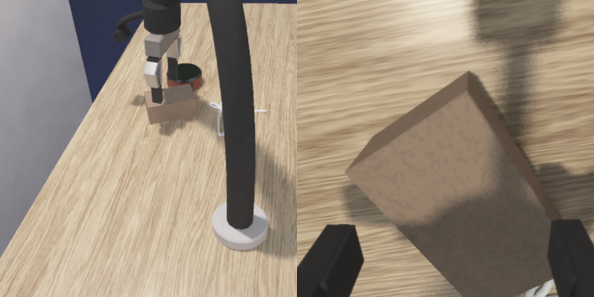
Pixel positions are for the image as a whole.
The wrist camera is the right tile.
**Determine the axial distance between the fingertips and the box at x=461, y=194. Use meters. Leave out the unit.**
0.019

